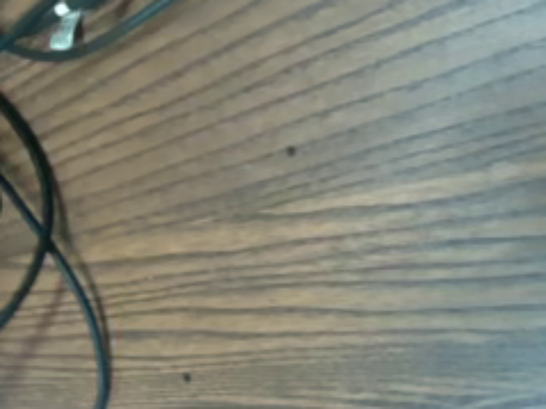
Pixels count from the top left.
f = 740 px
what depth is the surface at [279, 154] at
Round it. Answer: Depth: 0.26 metres.
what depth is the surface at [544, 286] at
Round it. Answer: Depth: 0.23 metres.
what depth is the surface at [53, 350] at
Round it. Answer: Depth: 0.34 metres.
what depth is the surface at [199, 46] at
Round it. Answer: Depth: 0.27 metres.
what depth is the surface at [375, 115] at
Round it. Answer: Depth: 0.24 metres.
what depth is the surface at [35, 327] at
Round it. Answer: Depth: 0.34 metres.
